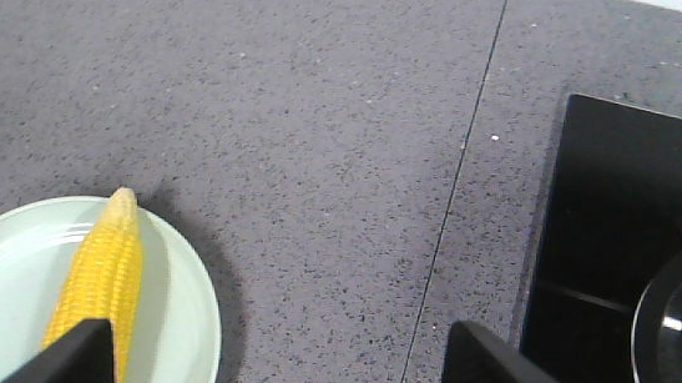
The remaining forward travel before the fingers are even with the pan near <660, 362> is 19.3 cm.
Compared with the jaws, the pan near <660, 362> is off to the right.
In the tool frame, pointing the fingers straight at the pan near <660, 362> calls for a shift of 21.3 cm to the right and 13.6 cm down.
